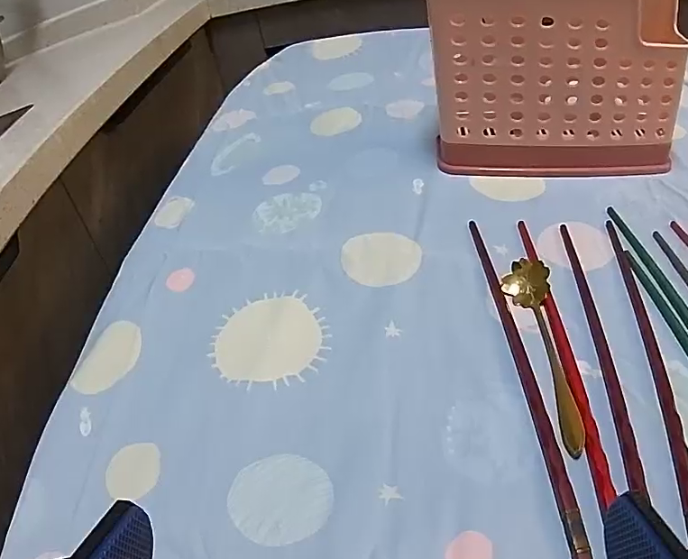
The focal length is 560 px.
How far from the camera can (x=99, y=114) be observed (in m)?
0.573

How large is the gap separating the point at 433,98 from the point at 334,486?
386 millimetres

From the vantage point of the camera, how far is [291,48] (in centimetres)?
66.2

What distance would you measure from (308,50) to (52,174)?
1.107 feet

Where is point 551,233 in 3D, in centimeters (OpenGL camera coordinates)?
(13.2, 3.2, -33.9)

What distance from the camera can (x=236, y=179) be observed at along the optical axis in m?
0.448

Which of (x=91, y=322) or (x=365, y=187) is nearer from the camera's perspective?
(x=365, y=187)

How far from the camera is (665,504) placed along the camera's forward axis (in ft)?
0.646

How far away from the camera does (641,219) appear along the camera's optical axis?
33.6cm

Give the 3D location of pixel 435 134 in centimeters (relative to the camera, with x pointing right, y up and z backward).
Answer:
(7.6, 12.2, -45.1)

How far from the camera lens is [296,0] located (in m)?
0.862

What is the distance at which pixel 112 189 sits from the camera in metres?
0.621

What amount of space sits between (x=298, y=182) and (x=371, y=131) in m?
0.091

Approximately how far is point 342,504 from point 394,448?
3.6cm

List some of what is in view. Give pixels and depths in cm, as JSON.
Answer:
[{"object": "small gold spoon", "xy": [545, 347], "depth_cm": 27.4}, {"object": "pink perforated utensil holder", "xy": [554, 90], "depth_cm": 34.5}]

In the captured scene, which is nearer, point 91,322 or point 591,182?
point 591,182

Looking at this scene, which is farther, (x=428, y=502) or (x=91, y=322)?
(x=91, y=322)

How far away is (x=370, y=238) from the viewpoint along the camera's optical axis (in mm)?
360
